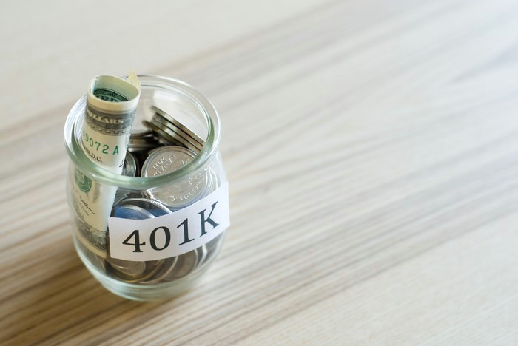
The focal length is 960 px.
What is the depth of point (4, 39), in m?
0.524
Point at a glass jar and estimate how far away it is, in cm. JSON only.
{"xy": [151, 202], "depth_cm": 39.5}
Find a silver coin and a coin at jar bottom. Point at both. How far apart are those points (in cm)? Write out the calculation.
Silver coin: pixel (178, 188), depth ≈ 40.4 cm
Coin at jar bottom: pixel (143, 275), depth ≈ 41.6 cm
Offset in the image plane ≈ 4.1 cm
Depth offset = 41.6 - 40.4 = 1.2 cm
Straight-line distance = √(offset in the image plane² + depth offset²) = √(4.1² + 1.2²) = 4.3 cm
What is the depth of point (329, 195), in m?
0.479
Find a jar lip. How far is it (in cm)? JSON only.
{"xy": [146, 181], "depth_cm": 37.9}
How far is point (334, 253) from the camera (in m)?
0.459
